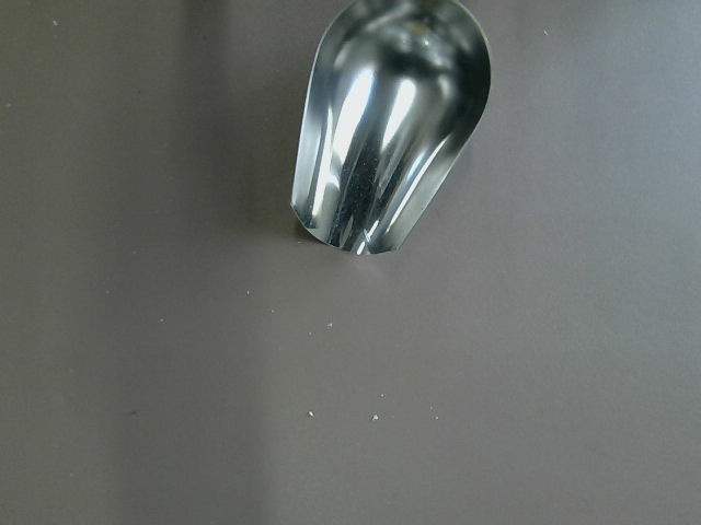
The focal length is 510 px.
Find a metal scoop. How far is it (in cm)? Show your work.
Location: (398, 93)
Edges: (305, 104), (467, 140)
Apparent span = √((467 - 305)² + (140 - 104)²) = 166 px
Physical span ≈ 9.1 cm
Distance = focal length · physical span / apparent span = 510 · 9.1 / 166 = 28.0 cm
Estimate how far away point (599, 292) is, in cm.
31.5
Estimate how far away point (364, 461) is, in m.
0.308
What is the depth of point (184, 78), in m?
0.304
